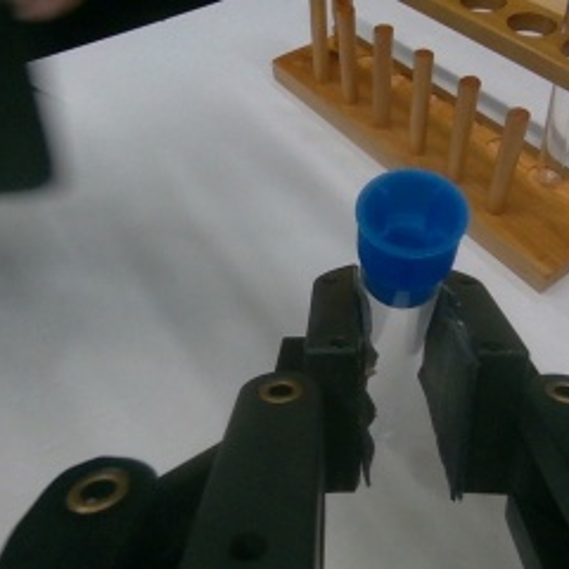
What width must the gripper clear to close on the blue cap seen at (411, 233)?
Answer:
I'd estimate 1.2 cm.
